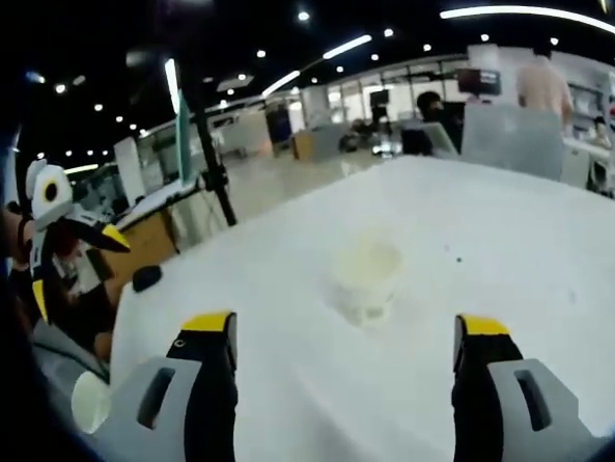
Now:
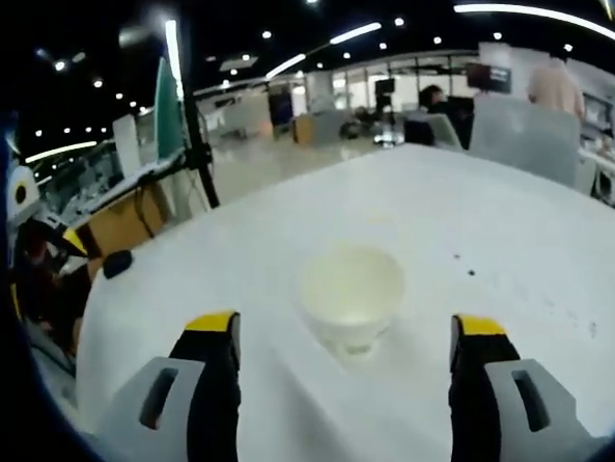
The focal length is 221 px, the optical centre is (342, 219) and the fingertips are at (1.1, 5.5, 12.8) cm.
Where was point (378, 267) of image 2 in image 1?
[384, 265]
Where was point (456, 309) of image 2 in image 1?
[459, 308]
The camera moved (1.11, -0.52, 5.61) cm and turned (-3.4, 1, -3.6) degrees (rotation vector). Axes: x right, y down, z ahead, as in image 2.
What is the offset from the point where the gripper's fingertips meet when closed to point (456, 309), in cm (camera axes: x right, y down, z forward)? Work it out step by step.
Same point in image 1: (459, 308)
Lens distortion: too large to triangulate
Depth by eye: about 19.2 cm
Right of the camera: about 11.8 cm
Down from the camera: about 9.3 cm
Offset = (right, down, depth) - fingertips = (11.8, 9.3, 19.2) - (1.1, 5.5, 12.8) = (10.7, 3.8, 6.4) cm
Between the fingers? no
